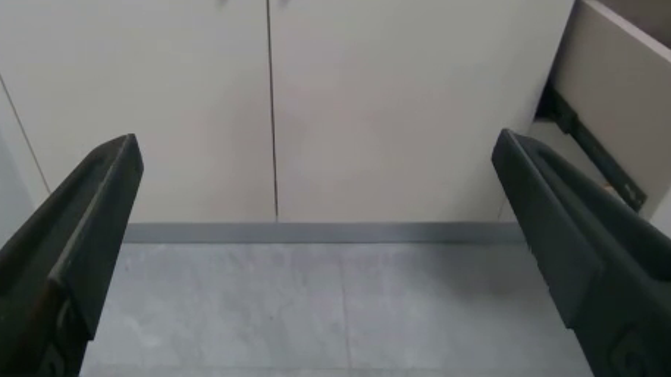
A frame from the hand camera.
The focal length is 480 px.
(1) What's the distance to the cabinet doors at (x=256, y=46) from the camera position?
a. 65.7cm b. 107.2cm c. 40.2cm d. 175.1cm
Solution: a. 65.7cm
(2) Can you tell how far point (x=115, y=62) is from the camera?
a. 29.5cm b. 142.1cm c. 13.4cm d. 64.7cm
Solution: d. 64.7cm
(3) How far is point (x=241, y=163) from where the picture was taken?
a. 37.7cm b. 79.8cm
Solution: b. 79.8cm
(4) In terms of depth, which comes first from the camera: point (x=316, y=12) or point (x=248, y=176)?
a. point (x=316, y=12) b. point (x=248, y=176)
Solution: a. point (x=316, y=12)
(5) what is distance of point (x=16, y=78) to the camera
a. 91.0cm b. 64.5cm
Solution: b. 64.5cm
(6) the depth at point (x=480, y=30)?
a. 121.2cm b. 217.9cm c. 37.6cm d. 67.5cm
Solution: d. 67.5cm
